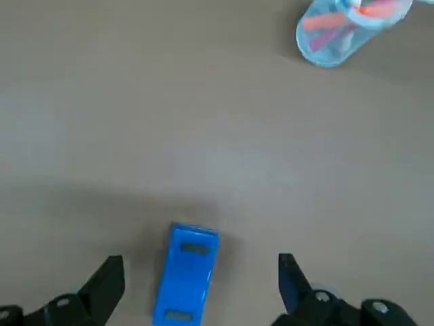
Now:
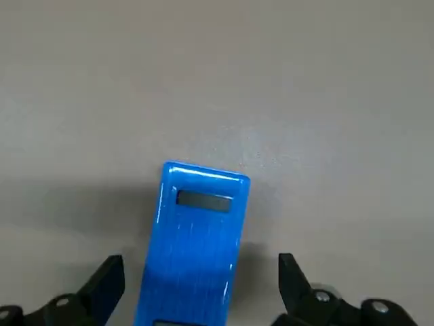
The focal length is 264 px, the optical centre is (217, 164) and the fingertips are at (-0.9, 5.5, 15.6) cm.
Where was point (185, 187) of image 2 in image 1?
[184, 241]
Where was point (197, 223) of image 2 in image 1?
[190, 260]
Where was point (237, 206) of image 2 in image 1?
[212, 252]
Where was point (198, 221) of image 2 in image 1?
[191, 259]
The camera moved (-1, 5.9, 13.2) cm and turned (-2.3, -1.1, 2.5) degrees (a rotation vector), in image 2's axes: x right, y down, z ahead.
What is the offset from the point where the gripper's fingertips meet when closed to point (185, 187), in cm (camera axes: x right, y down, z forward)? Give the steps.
In image 1: (184, 241)
Lens distortion: small
With the camera's turn undone = (184, 241) rotated by (2.3, 1.1, -2.5) degrees = (193, 231)
Shift in y = 231 - 187 = 44 px
Pixels from centre = 231 - 164 = 67 px
Depth = (focal length × move down - pixels from centre × move ahead) / shift = (264 × 5.9 - 67 × 13.2) / 44 = (1557.6 - 884.4) / 44 = 673.2 / 44 = 15.3 cm
Right of the camera = (x - centre x) × depth / focal length = (185 - 217) × 15.3 / 264 = -1.9 cm
Down from the camera = (y - centre y) × depth / focal length = (187 - 164) × 15.3 / 264 = 1.3 cm
Offset = (right, down, depth) - fingertips = (-1.9, 1.3, 15.3) - (-0.9, 5.5, 15.6) = (-1.0, -4.2, -0.3) cm
Between the fingers? no
